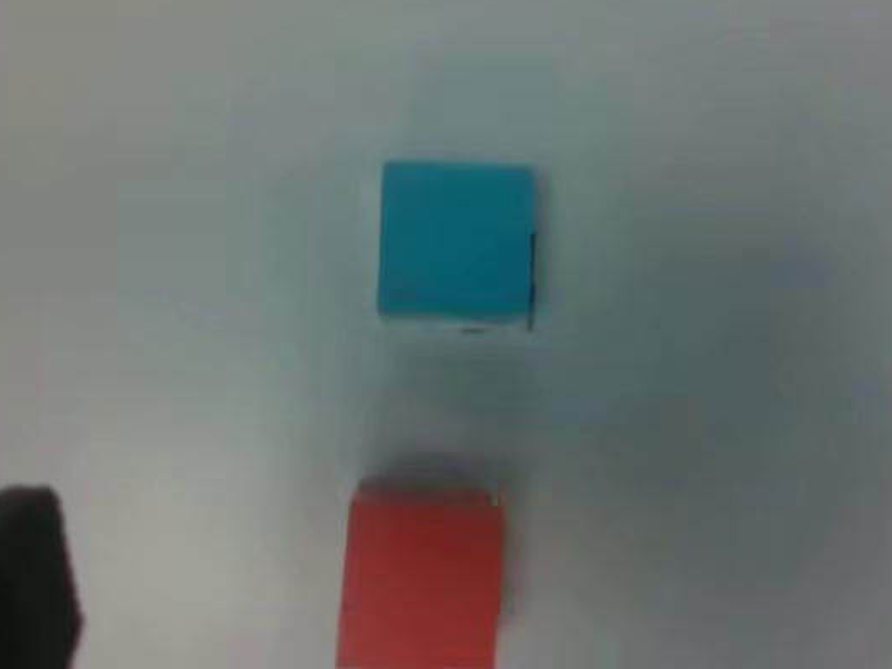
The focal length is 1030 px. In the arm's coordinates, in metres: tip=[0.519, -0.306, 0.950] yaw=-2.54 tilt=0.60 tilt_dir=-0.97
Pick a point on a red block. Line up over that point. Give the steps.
Red block: at (422, 549)
Where the gripper would land: (433, 497)
Gap right in the picture ≈ -0.003 m
Gap up in the picture ≈ -0.013 m
Picture right, in the arm's axes = (cos(yaw), sin(yaw)) = (cos(-2.54), sin(-2.54)) = (-0.824, -0.566)
Picture up, in the arm's axes = (-sin(yaw), cos(yaw)) = (0.566, -0.824)
Move = gap right × picture right + gap up × picture up = -0.003 × (-0.824, -0.566) + (-0.013) × (0.566, -0.824) = (-0.005, 0.012) m
Goal = tip + move = (0.519, -0.306) + (-0.005, 0.012) = (0.514, -0.294) m
Distance to move = √((-0.005)² + 0.012²) = 0.013 m
Already lined up (within 0.02 m)? 0.013 < 0.02, so yes
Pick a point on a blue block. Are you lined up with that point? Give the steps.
Blue block: at (456, 243)
Where the gripper would land: (433, 497)
Gap right in the picture ≈ 0.006 m
Gap up in the picture ≈ 0.067 m
Picture right, in the arm's axes = (cos(yaw), sin(yaw)) = (cos(-2.54), sin(-2.54)) = (-0.824, -0.566)
Picture up, in the arm's axes = (-sin(yaw), cos(yaw)) = (0.566, -0.824)
Move = gap right × picture right + gap up × picture up = 0.006 × (-0.824, -0.566) + 0.067 × (0.566, -0.824) = (0.033, -0.059) m
Goal = tip + move = (0.519, -0.306) + (0.033, -0.059) = (0.552, -0.365) m
Distance to move = √(0.033² + (-0.059)²) = 0.068 m
Lined up (within 0.02 m)? 0.068 ≥ 0.02, so no
